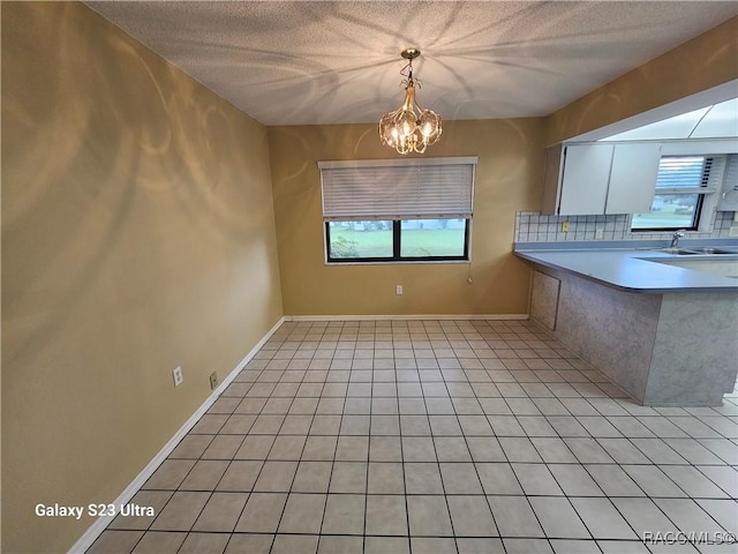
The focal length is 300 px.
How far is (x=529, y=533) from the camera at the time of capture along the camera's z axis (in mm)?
1361

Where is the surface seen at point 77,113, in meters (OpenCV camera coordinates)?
(-1.26, -0.70, 1.31)

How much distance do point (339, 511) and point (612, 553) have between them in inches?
46.6

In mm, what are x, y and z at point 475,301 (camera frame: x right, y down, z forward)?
(1334, 310, 3803)

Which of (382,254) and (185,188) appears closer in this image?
(185,188)

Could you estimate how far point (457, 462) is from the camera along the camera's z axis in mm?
1745

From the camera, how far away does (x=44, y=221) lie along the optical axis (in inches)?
46.3

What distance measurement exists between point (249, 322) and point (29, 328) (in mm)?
1883

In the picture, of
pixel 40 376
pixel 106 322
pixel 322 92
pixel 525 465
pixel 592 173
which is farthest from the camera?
pixel 592 173

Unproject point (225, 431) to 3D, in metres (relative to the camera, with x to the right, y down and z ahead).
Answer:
(-0.96, 1.03, 2.03)

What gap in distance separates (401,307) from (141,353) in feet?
9.05

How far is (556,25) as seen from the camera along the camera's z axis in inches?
61.1

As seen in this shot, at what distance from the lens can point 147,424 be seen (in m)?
1.70

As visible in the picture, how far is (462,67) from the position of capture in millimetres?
2018

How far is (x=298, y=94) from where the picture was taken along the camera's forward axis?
8.08 ft

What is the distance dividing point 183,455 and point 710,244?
537cm

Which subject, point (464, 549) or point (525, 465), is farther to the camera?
point (525, 465)

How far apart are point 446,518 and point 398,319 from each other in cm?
253

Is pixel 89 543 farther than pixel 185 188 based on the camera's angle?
No

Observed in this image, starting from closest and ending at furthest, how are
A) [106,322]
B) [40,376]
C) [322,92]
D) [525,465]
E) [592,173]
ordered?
[40,376], [106,322], [525,465], [322,92], [592,173]

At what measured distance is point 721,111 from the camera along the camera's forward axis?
271 centimetres

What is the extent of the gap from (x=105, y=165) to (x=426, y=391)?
2.43 metres

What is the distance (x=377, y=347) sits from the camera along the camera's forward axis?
317 centimetres
